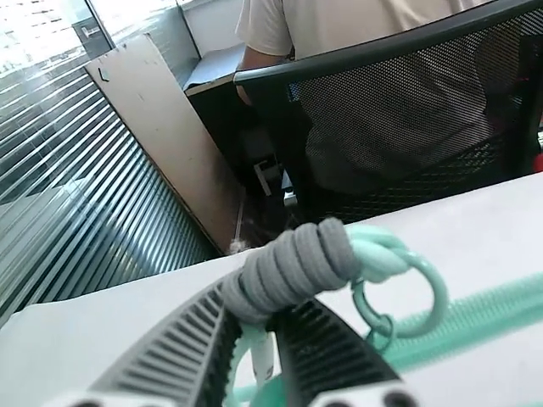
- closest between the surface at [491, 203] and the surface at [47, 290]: surface at [491, 203]
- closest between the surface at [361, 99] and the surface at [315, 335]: surface at [315, 335]
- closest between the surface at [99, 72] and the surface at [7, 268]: surface at [7, 268]
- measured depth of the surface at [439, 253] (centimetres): 41
